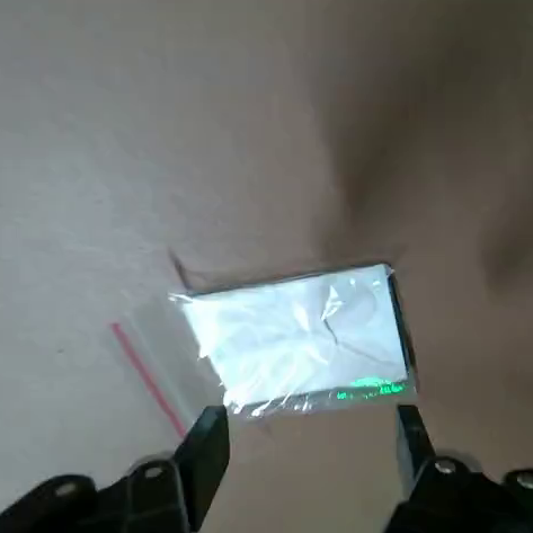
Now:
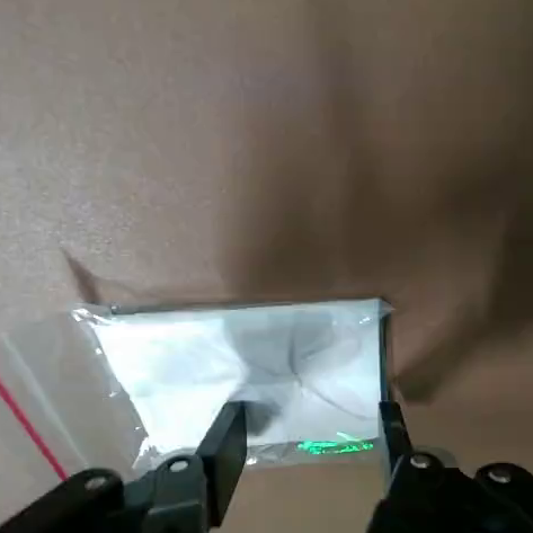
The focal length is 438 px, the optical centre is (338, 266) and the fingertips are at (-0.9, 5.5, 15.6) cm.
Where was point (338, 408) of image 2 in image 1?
[367, 357]
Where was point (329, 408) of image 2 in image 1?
[360, 358]
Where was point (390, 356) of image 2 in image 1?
[402, 310]
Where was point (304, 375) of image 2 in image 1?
[338, 332]
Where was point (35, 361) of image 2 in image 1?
[149, 334]
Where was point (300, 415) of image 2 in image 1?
[337, 366]
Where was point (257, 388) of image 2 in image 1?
[303, 346]
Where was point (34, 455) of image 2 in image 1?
[154, 409]
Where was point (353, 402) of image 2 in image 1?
[379, 351]
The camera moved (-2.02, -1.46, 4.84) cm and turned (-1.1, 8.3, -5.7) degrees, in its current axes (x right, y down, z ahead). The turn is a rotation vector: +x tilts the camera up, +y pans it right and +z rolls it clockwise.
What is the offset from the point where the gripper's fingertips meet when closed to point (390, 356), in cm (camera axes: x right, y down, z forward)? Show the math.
Match in image 1: (402, 310)
Lens distortion: small
With the camera's turn undone = (402, 310) rotated by (1.1, -8.3, 5.7) degrees = (334, 304)
Parallax in x = 334 − 390 = -56 px
Pixels from centre = 334 − 338 = -4 px
Depth = (focal length × move right − pixels from centre × move ahead) ÷ parallax = (438 × (-2.02) − (-4) × 4.84) ÷ (-56) = (-884.76 − (-19.36)) ÷ (-56) = -865.4 ÷ (-56) = 15.5 cm
Right of the camera = (x − centre x) × depth ÷ focal length = (390 − 338) × 15.5 ÷ 438 = 1.8 cm
Down from the camera = (y − centre y) × depth ÷ focal length = (356 − 266) × 15.5 ÷ 438 = 3.2 cm
Offset = (right, down, depth) − fingertips = (1.8, 3.2, 15.5) − (-0.9, 5.5, 15.6) = (2.7, -2.3, -0.1) cm
If I closed now, would that point be between the fingertips? no
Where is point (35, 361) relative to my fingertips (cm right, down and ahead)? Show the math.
Match in image 1: (149, 334)
Lens distortion: small
With the camera's turn undone = (149, 334) rotated by (1.1, -8.3, 5.7) degrees = (63, 307)
Parallax in y = 307 − 361 = -54 px
Pixels from centre = 307 − 266 = 41 px
Depth = (focal length × move down − pixels from centre × move ahead) ÷ parallax = (438 × (-1.46) − 41 × 4.84) ÷ (-54) = (-639.48 − 198.44) ÷ (-54) = -837.92 ÷ (-54) = 15.5 cm
Right of the camera ≈ -10.9 cm
Down from the camera ≈ 3.4 cm
Offset = (right, down, depth) − fingertips = (-10.9, 3.4, 15.5) − (-0.9, 5.5, 15.6) = (-10.0, -2.1, -0.1) cm
If I closed now, would that point be between the fingertips? no
